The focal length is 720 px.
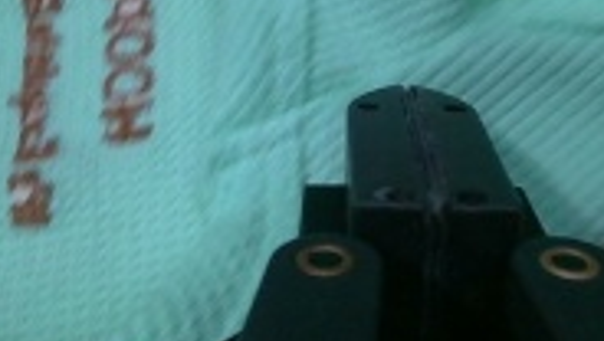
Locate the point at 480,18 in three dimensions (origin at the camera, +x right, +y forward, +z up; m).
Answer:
(0.029, 0.113, 0.025)

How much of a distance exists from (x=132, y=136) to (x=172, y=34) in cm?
2.1

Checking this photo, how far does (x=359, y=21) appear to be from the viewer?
112mm

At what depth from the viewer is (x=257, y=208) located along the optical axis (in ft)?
0.326

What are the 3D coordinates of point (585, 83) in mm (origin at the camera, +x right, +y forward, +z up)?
(41, 99, 12)

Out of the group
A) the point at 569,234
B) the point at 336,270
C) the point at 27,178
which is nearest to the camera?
the point at 336,270

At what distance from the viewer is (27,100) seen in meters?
0.124

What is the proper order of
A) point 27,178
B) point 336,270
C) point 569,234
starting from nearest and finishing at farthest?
point 336,270 < point 569,234 < point 27,178

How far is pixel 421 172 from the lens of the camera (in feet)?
0.262

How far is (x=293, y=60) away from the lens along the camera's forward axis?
11.0cm

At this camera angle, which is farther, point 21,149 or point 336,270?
point 21,149

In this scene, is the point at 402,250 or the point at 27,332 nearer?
the point at 402,250

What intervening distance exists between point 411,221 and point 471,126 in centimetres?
2.0

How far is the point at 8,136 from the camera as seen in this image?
0.121 m

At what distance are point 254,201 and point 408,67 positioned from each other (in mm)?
32

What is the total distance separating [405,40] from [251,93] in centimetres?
2.6

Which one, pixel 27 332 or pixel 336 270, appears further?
pixel 27 332

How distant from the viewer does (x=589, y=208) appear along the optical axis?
0.312 feet

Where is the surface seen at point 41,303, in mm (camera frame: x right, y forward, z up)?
(-36, 102, -18)

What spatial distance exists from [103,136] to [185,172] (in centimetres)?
1.7

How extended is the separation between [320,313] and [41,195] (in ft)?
0.214

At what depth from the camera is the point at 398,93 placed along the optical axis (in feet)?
0.324

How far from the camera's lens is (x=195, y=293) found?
9.7 cm
